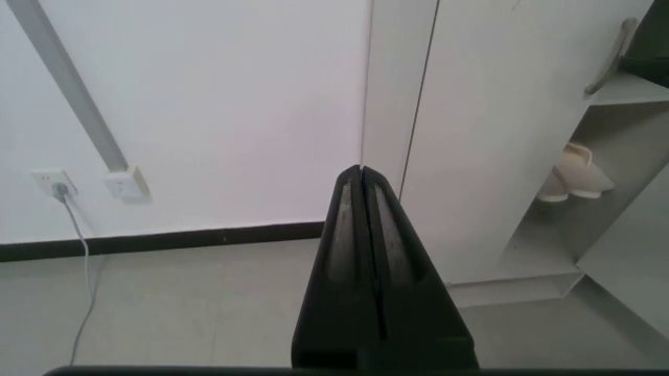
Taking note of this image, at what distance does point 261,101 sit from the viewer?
65.9 centimetres

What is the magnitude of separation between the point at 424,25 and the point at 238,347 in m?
0.725

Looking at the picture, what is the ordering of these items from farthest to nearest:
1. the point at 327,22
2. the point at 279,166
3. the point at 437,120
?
the point at 279,166, the point at 327,22, the point at 437,120

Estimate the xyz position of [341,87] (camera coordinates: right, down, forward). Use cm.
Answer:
(1.9, -20.3, 65.7)

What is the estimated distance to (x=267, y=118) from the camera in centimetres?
68.3

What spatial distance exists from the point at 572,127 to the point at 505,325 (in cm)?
54.0

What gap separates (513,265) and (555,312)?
0.208 metres

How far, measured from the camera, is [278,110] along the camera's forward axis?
674mm

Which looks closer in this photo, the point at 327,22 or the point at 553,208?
the point at 327,22

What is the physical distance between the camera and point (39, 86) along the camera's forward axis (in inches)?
23.35

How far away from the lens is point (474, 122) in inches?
16.87

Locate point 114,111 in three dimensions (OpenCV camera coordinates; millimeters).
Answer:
(-409, -153, 638)

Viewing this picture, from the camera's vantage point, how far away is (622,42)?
37.0 cm

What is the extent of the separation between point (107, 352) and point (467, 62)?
89.2cm

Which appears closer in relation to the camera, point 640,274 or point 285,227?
point 640,274

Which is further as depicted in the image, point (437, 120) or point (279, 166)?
point (279, 166)

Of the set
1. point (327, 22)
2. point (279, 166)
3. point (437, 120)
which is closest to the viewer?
point (437, 120)

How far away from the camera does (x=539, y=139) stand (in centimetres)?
46.5

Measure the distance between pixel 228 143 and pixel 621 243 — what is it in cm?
80.0

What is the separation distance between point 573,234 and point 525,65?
54.3 cm

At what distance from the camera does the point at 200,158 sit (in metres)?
0.727

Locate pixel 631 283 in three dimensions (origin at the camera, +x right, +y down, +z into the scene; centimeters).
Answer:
(57.7, 17.5, 64.0)

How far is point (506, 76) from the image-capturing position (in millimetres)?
390
